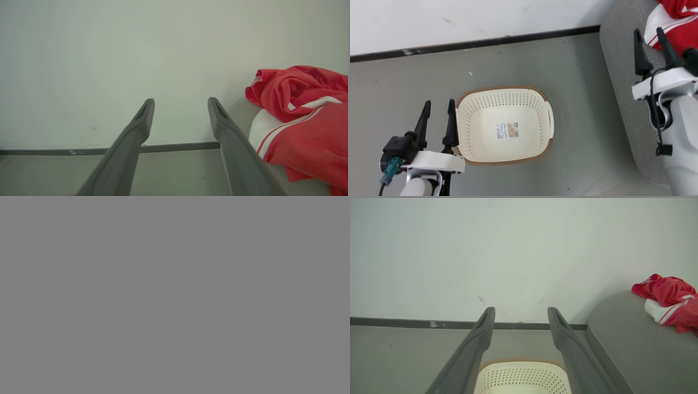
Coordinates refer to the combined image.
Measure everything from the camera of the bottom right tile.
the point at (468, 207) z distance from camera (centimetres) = 33.8
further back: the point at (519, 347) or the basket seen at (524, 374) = point at (519, 347)
